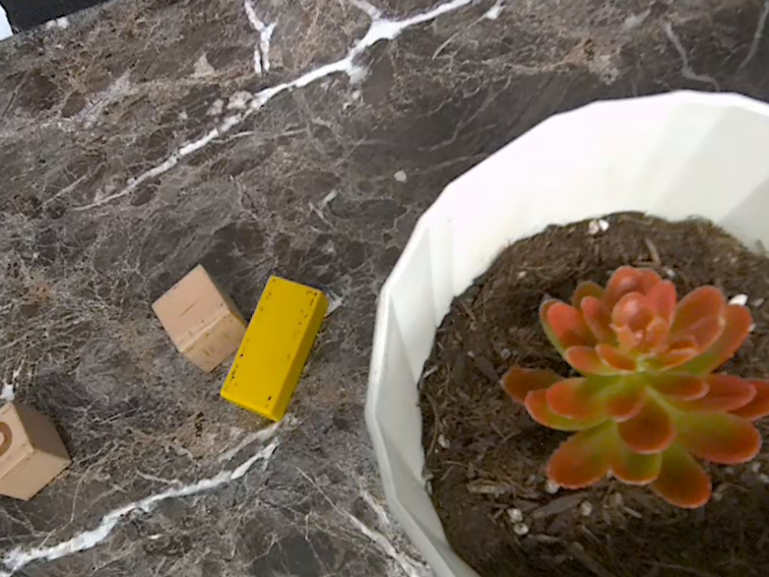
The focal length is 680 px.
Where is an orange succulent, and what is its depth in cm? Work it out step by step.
Location: (651, 412)
Opposite edges: (627, 482), (662, 277)
Span in pixels = sqrt((662 - 627)^2 + (482 - 277)^2) = 208 px
True span: about 5.2 cm
Depth = focal length * true span / span in pixels = 680 * 5.2 / 208 = 17.0 cm
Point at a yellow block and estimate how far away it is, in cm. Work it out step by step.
Location: (285, 323)
Opposite edges: (249, 409), (301, 284)
Span in pixels = sqrt((301 - 249)^2 + (409 - 284)^2) = 135 px
True span: about 5.9 cm
Depth = focal length * true span / span in pixels = 680 * 5.9 / 135 = 29.7 cm
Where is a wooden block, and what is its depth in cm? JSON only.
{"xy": [14, 446], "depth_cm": 31.6}
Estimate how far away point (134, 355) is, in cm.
34.8
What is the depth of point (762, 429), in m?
0.185
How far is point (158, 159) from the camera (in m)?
0.379
